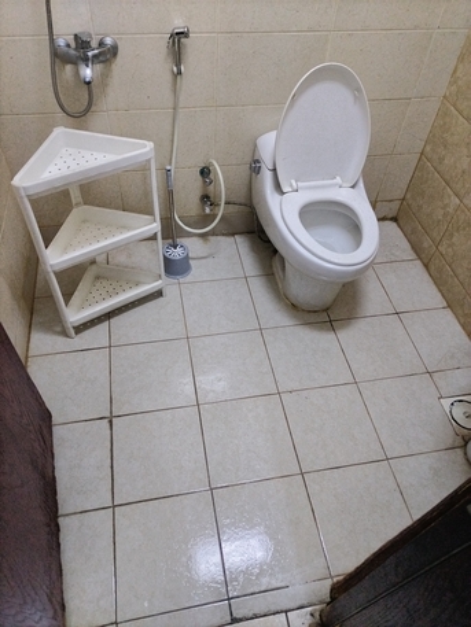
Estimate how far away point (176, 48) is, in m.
1.536
